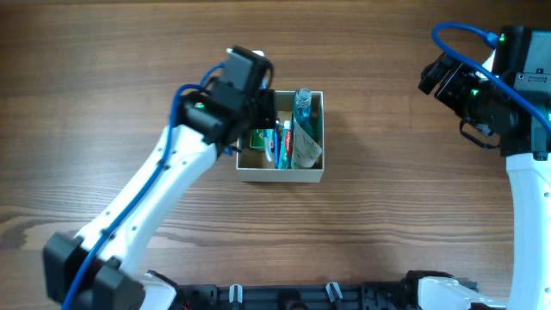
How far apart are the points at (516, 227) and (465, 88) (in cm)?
21.5
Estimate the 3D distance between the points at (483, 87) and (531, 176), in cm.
16.7
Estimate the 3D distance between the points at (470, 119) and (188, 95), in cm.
40.8
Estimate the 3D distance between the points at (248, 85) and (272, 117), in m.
0.116
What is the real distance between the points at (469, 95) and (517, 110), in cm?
13.1
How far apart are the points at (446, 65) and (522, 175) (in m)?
0.224
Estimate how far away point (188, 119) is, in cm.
48.4
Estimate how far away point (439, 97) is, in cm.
57.1
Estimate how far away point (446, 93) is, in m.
0.569
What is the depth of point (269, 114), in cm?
65.6
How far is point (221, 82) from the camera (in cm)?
53.5
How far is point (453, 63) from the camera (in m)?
0.576
